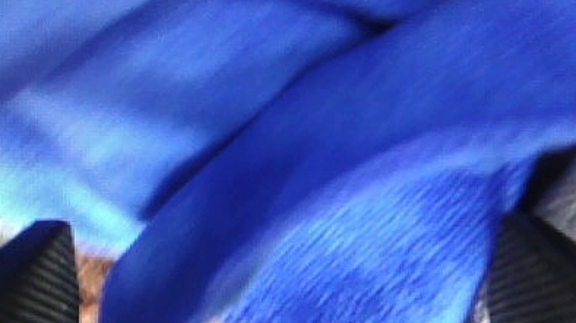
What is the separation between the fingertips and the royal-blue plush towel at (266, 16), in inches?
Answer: 1.7 inches
